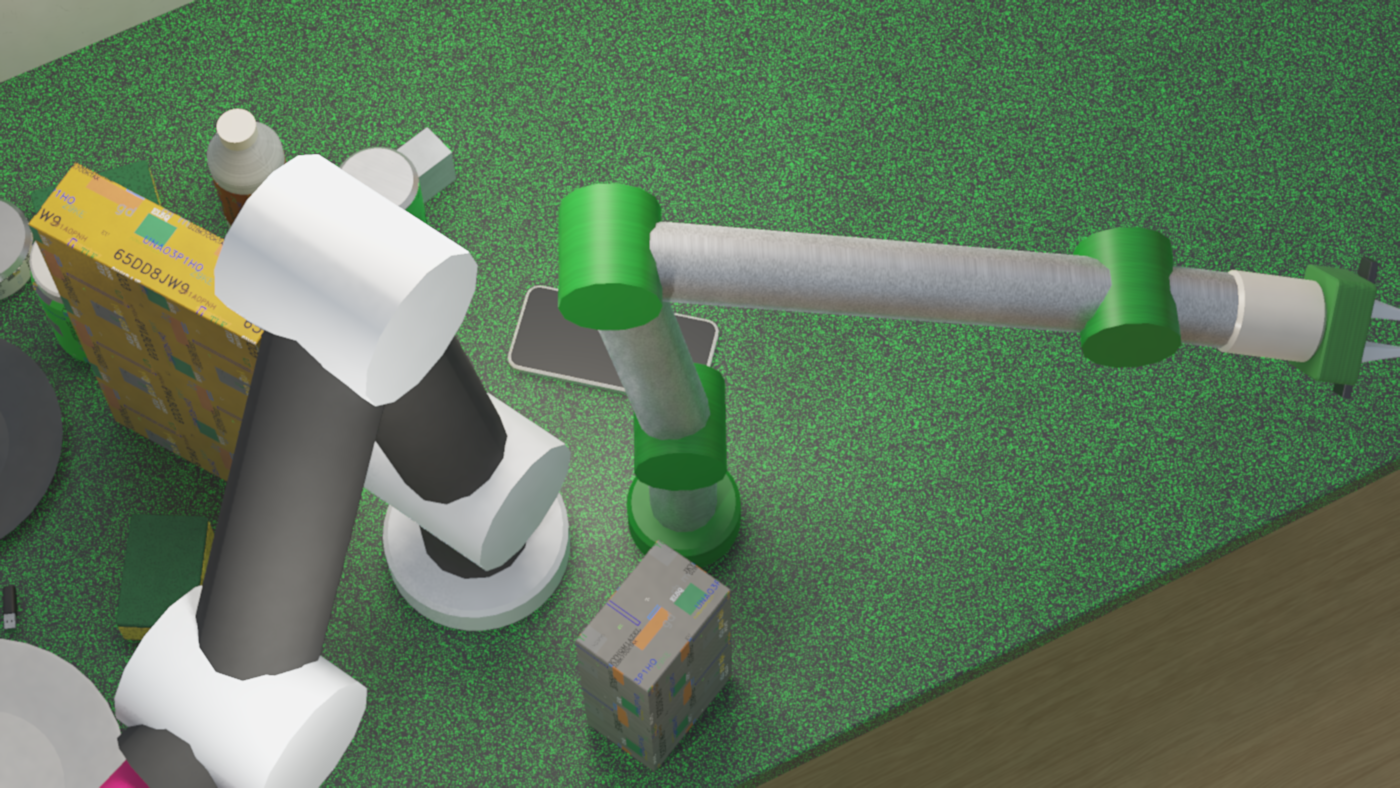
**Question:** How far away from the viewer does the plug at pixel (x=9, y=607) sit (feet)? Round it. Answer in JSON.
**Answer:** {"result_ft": 7}

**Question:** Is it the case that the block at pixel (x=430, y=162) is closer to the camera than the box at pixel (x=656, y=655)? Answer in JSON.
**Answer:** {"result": false}

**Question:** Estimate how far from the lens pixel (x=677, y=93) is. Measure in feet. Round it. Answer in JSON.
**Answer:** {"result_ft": 8}

